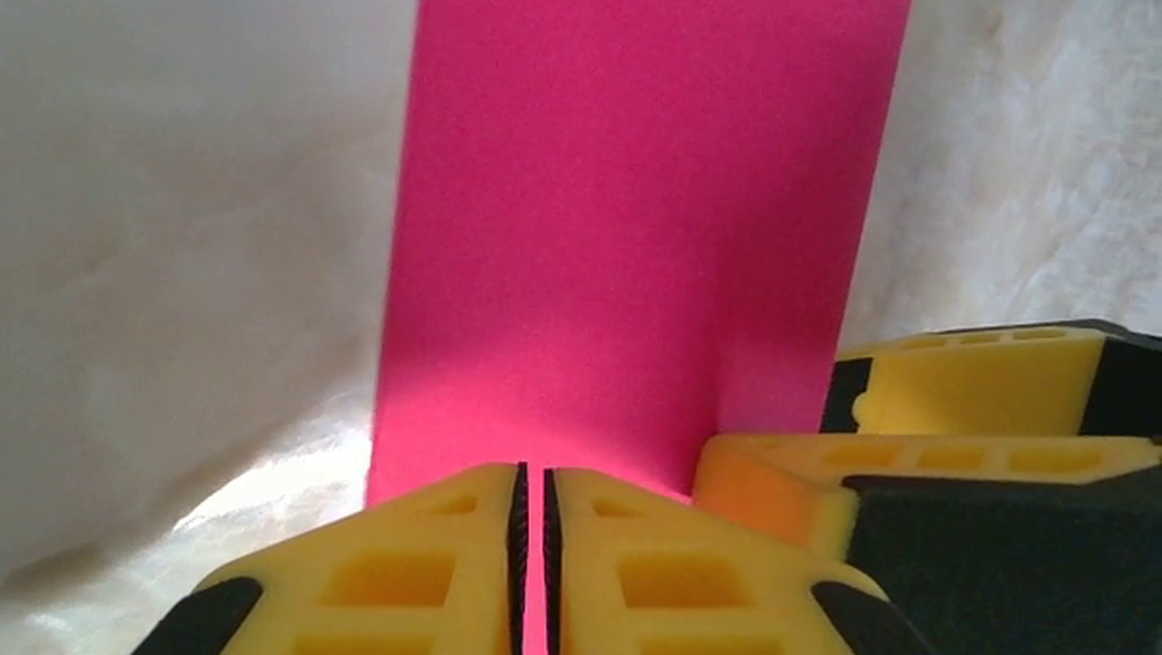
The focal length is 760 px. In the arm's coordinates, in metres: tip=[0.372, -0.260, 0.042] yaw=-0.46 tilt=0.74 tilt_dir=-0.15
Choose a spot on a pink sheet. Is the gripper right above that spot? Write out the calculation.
Pink sheet: pixel (663, 24)
Where the gripper would land: (426, 424)
Error right in the image ~ 0.041 m
Error up in the image ~ 0.057 m
Image right, in the arm's axes = (cos(yaw), sin(yaw)) = (cos(-0.46), sin(-0.46)) = (0.896, -0.444)
Image up, in the arm's axes = (-sin(yaw), cos(yaw)) = (0.444, 0.896)
Move = error right * image right + error up * image up = 0.041 * (0.896, -0.444) + 0.057 * (0.444, 0.896) = (0.062, 0.033) m
New position = tip + move = (0.372, -0.260) + (0.062, 0.033) = (0.434, -0.227) m
Distance to move = sqrt(0.062**2 + 0.033**2) = 0.070 m
Lined up (within 0.02 m)? 0.070 >= 0.02, so no
